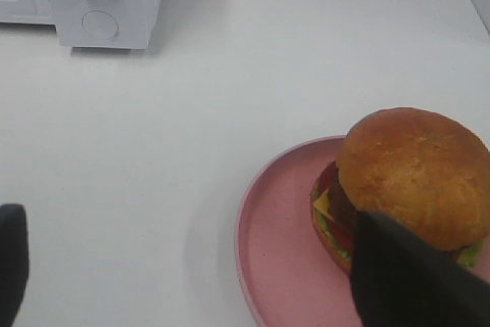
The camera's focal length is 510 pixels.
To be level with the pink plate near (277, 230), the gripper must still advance 21.2 cm.
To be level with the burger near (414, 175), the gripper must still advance 13.1 cm.
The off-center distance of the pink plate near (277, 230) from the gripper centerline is 6.3 cm to the right.
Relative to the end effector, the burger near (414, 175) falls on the right.
